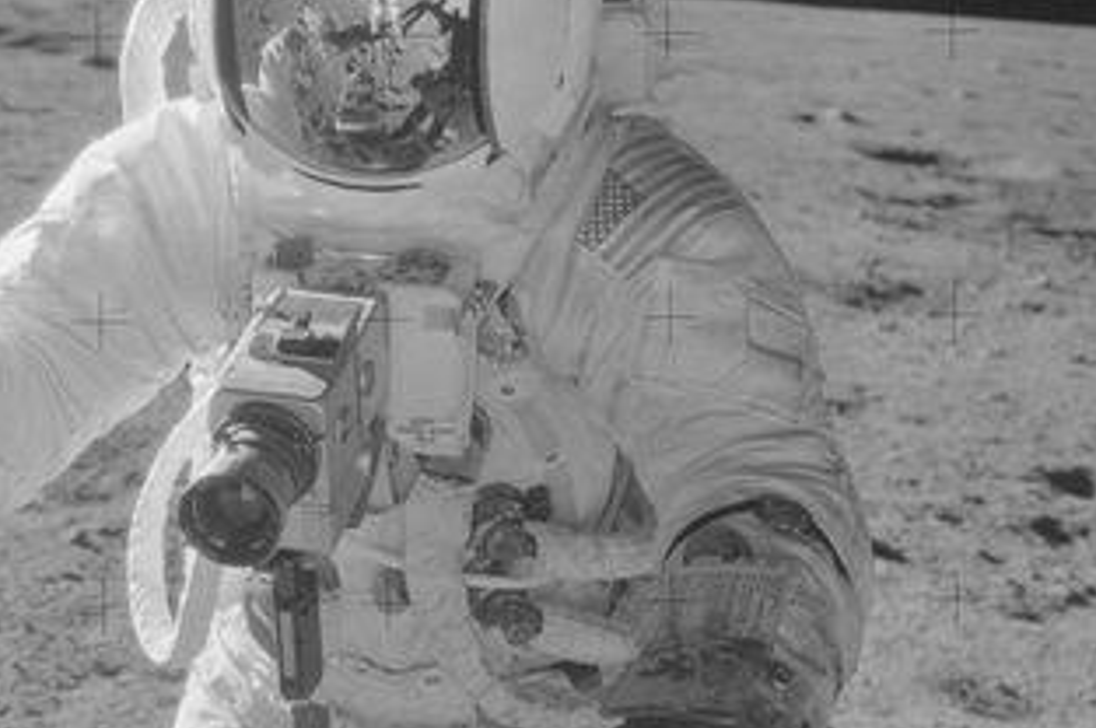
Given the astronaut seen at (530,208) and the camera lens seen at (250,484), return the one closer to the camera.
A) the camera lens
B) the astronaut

A) the camera lens

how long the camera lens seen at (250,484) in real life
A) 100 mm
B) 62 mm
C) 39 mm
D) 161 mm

A) 100 mm

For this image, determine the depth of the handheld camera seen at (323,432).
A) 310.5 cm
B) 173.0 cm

B) 173.0 cm

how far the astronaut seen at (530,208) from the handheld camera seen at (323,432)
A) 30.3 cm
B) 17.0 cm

A) 30.3 cm

